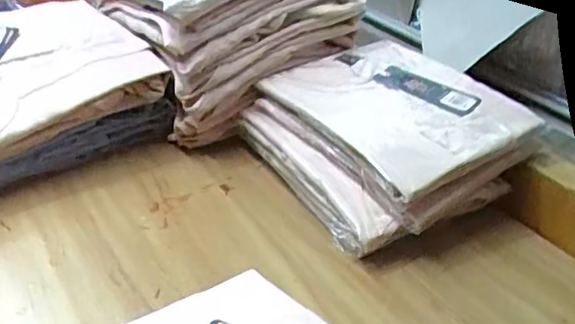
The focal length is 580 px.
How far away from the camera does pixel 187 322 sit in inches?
17.35

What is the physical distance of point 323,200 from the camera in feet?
1.977

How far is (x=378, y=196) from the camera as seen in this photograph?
1.838ft

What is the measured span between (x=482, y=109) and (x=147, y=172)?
0.378 metres

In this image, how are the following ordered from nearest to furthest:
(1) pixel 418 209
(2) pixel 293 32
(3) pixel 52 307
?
(3) pixel 52 307 < (1) pixel 418 209 < (2) pixel 293 32

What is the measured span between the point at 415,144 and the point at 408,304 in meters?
0.164

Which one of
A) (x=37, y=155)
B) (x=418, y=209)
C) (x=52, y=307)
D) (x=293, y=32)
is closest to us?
(x=52, y=307)

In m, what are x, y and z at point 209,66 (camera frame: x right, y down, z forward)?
(-0.086, -0.105, 0.639)

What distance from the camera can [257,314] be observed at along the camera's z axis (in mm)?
450

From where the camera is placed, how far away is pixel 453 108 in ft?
2.093

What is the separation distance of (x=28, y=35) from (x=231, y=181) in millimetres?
289

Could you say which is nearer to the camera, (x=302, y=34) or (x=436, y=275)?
(x=436, y=275)

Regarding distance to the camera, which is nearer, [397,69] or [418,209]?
[418,209]

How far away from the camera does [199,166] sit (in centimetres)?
67.6

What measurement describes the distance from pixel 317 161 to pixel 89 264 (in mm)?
250

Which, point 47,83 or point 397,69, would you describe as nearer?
point 47,83

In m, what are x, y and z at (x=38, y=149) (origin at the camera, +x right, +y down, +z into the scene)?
(-0.256, -0.013, 0.595)

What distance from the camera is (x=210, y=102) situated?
65.6 cm

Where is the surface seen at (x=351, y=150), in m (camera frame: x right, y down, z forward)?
(0.064, -0.012, 0.584)

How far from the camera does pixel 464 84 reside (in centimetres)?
67.8

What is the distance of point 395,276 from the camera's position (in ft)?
1.799

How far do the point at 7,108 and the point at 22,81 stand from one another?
0.188ft

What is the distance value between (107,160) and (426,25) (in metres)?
0.459
